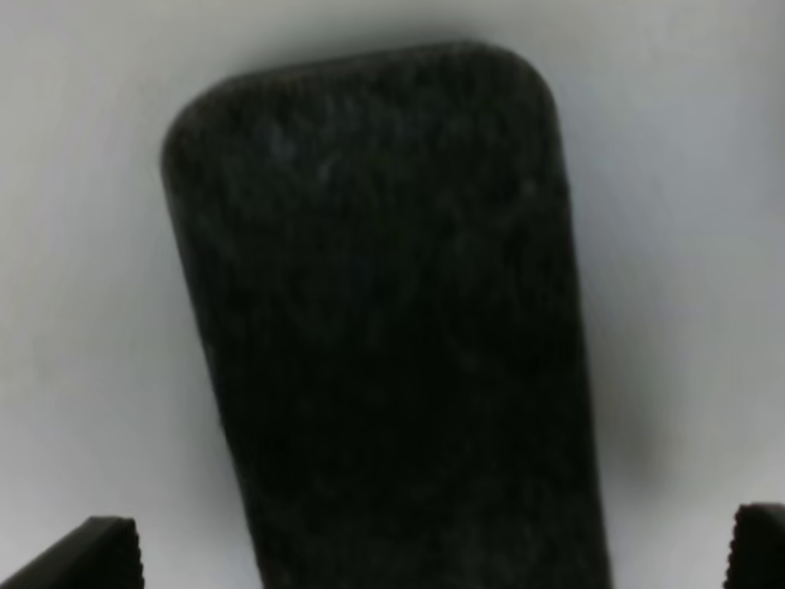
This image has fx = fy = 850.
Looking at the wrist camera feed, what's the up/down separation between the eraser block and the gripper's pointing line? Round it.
On the wrist cam picture, the eraser block is away from where the fingers aim, vertically, by 0.03 metres up.
